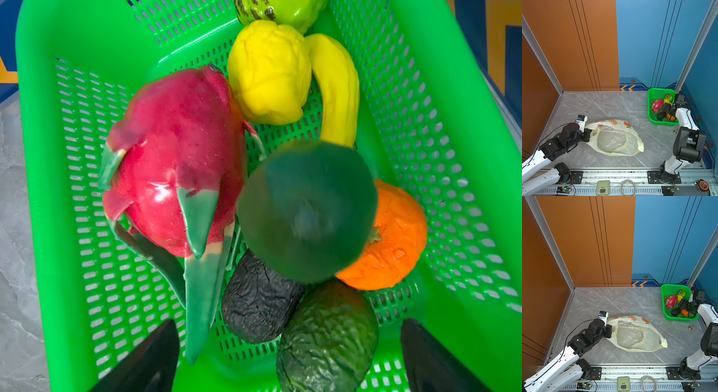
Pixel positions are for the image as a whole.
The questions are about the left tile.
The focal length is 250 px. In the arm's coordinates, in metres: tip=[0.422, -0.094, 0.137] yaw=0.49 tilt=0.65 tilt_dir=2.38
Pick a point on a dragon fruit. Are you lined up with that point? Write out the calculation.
Dragon fruit: at (176, 158)
Spot straight below the gripper: (313, 286)
Gap right in the image ~ -0.069 m
Gap up in the image ~ 0.072 m
Image right, in the arm's axes = (cos(yaw), sin(yaw)) = (cos(0.49), sin(0.49)) = (0.882, 0.471)
Image up, in the arm's axes = (-sin(yaw), cos(yaw)) = (-0.471, 0.882)
Move = gap right * image right + gap up * image up = -0.069 * (0.882, 0.471) + 0.072 * (-0.471, 0.882) = (-0.095, 0.031) m
New position = tip + move = (0.422, -0.094) + (-0.095, 0.031) = (0.327, -0.063) m
Distance to move = sqrt((-0.095)**2 + 0.031**2) = 0.100 m
Lined up (within 0.02 m)? 0.100 >= 0.02, so no
